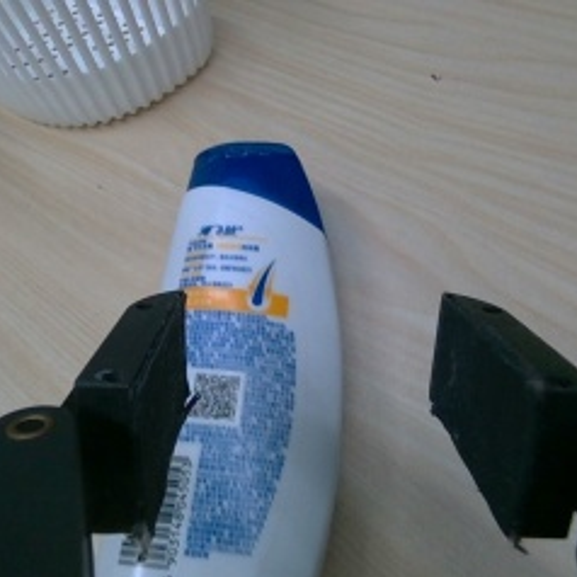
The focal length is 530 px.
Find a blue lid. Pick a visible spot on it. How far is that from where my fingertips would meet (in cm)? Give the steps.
Where the fingertips would meet: at (300, 321), depth ~ 11.2 cm
Blue lid: at (258, 168), depth ~ 18.4 cm
Forward = object depth - fingertip depth = 18.4 - 11.2 = 7.2 cm
Right of the fingertips ~ -0.9 cm
Down from the fingertips ~ -4.9 cm
Straight-line distance = sqrt(forward**2 + right**2 + down**2) = sqrt(7.2**2 + (-0.9)**2 + (-4.9)**2) = 8.8 cm
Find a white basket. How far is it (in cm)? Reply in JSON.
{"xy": [76, 61], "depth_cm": 23.0}
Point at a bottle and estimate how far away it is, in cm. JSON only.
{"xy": [243, 524], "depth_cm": 12.4}
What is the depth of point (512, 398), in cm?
7.4
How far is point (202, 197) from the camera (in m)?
0.181
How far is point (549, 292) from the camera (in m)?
0.177
